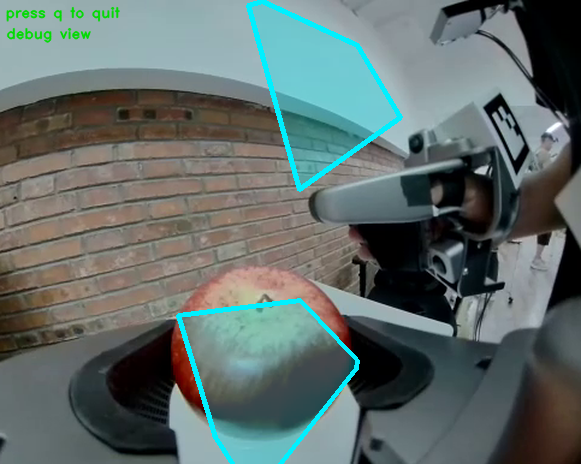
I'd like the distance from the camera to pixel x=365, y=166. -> Looks like 1224 mm.
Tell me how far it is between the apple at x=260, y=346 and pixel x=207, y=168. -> That's roughly 561 mm.
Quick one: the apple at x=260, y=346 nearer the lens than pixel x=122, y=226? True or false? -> true
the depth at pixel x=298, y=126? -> Looks like 756 mm.
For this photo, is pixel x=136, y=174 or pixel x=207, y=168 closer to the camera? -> The closer one is pixel x=136, y=174.
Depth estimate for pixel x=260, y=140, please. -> It's 625 mm away.
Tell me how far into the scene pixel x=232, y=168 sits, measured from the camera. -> It's roughly 559 mm from the lens.
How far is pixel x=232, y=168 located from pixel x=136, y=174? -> Approximately 293 mm.
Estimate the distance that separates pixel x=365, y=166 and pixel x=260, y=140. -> ~879 mm
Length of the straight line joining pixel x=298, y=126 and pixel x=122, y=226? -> Roughly 772 mm.
